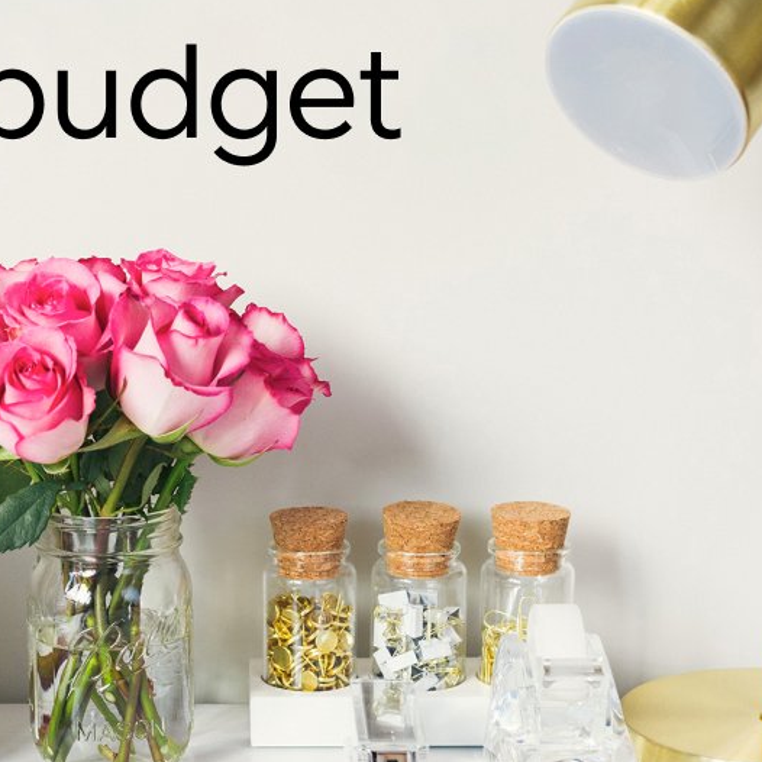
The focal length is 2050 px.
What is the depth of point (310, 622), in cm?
101.6
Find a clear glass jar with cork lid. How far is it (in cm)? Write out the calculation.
Location: (309, 600)
Edges: (307, 690), (312, 506)
Span in the image = sqrt((312 - 307)^2 + (690 - 506)^2) = 184 px
Actual span: about 9.1 cm
Depth = focal length * actual span / span in the image = 2050 * 9.1 / 184 = 101.4 cm
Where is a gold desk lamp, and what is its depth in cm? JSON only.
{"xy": [696, 115], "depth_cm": 86.5}
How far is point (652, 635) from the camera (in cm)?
107.2
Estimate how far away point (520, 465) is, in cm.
106.4
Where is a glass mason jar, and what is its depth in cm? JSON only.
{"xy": [110, 646], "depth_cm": 95.8}
